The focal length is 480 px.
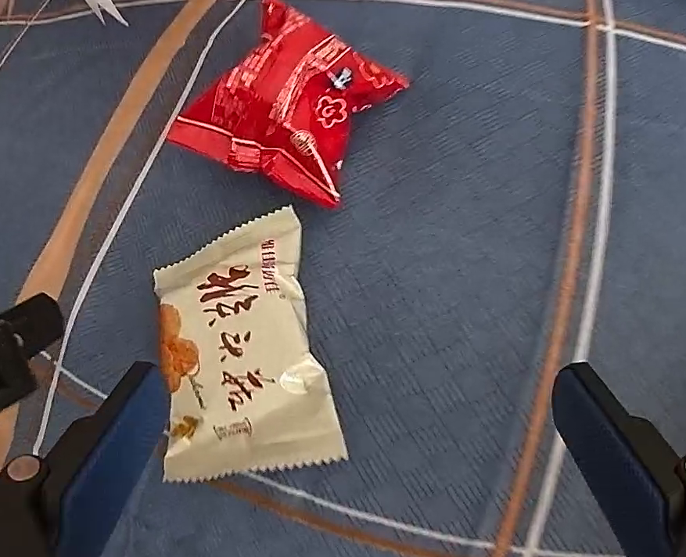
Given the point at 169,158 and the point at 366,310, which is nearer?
the point at 366,310

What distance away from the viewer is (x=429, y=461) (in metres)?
0.151

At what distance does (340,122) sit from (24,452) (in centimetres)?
20.7

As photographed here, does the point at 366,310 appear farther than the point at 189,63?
No

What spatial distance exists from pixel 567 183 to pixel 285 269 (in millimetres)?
112

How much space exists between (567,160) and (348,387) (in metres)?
0.121

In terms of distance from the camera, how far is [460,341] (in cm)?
16.2

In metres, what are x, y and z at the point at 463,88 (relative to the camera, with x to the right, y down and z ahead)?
(0.052, -0.082, 0.192)

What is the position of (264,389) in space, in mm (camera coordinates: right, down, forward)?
(-26, 37, 154)

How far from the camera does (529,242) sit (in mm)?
166

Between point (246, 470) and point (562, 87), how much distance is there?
7.88 inches

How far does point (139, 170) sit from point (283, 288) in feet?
0.358

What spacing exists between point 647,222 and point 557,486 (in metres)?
0.103

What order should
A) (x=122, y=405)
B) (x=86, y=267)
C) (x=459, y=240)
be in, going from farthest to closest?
(x=86, y=267) > (x=459, y=240) > (x=122, y=405)

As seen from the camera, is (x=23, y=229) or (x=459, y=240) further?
(x=23, y=229)

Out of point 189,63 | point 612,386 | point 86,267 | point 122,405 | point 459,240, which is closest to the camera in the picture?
point 122,405

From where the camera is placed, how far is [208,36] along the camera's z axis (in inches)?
9.37

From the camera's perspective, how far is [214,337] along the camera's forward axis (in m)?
0.160

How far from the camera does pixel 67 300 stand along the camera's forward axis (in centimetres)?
20.1

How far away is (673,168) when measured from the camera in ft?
0.524

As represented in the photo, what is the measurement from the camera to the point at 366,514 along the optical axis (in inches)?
5.87

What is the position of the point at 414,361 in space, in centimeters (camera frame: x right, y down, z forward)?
(2.5, 2.9, 16.3)

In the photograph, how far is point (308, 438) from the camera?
0.488 feet
